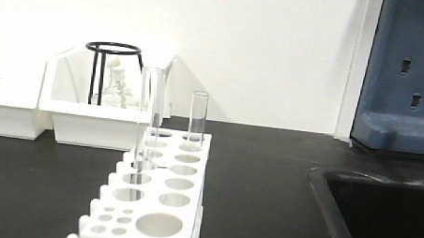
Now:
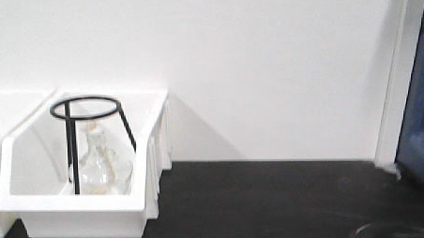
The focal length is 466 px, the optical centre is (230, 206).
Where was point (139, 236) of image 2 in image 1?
hidden
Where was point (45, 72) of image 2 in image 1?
[78, 26]
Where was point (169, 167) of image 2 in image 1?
[168, 116]
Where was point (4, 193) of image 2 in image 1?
[46, 96]
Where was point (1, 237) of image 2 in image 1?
[33, 138]
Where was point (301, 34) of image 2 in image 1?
[286, 22]
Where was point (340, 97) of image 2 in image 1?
[311, 79]
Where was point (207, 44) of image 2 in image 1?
[212, 21]
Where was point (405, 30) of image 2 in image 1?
[365, 30]
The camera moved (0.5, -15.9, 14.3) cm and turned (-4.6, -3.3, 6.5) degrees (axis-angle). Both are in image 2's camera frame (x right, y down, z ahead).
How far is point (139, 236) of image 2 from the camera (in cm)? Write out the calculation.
Same point in image 1: hidden, so can't triangulate
Depth ≈ 53.9 cm
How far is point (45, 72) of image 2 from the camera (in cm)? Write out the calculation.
Same point in image 1: (78, 26)
Lens distortion: small
Without the rotation = (78, 26) rotated by (4.6, 3.3, -6.5) degrees = (81, 3)
Parallax in y = 3 - 72 = -69 px
Pixels from centre = 3 - 206 = -203 px
Depth = (focal length * move down - pixels from centre * move ahead) / parallax = (466 * (-15.9) - (-203) * 14.3) / (-69) = (-7409.4 - (-2902.9)) / (-69) = -4506.5 / (-69) = 65.3 cm
